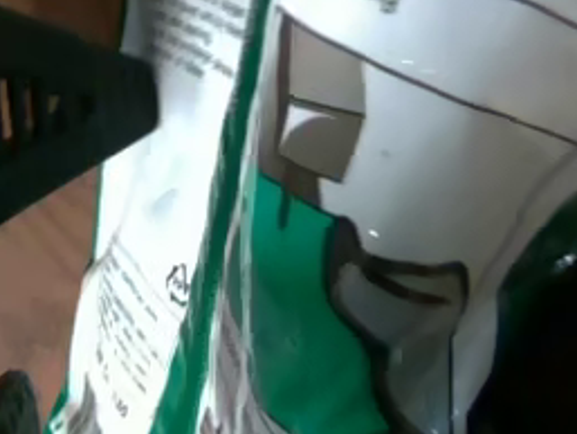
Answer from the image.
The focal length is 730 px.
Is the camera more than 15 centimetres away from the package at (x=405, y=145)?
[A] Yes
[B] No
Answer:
[B]
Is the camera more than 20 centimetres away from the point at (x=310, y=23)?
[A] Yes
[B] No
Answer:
[B]
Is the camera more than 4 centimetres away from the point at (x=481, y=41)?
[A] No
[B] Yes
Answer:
[B]
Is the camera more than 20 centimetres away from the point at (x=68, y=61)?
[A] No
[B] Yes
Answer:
[A]
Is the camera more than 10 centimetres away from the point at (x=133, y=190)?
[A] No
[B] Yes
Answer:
[B]
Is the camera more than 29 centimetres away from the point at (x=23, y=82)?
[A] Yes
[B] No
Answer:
[B]
